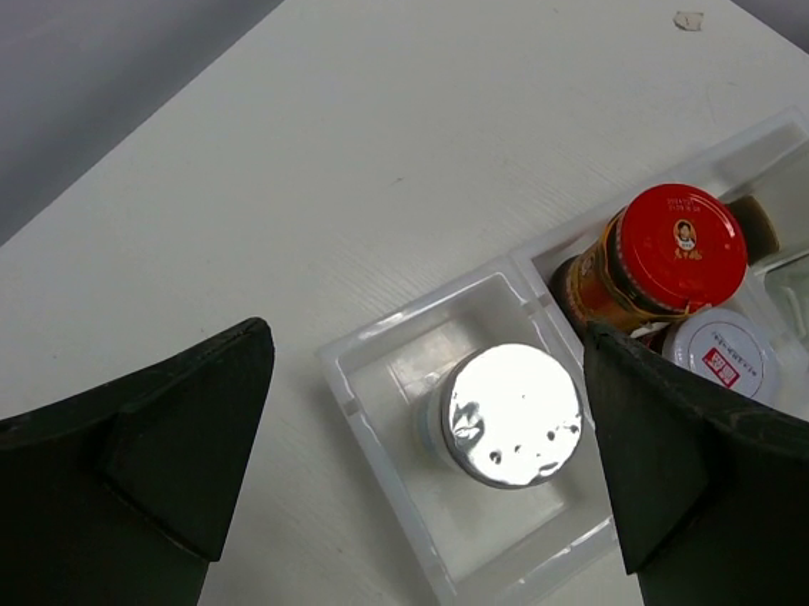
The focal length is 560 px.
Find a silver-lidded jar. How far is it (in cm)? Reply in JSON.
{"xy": [502, 419], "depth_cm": 21.8}
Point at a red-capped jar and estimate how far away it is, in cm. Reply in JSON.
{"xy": [667, 260], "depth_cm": 26.5}
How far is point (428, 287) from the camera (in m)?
0.388
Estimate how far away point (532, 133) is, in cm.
43.6
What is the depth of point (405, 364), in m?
0.369
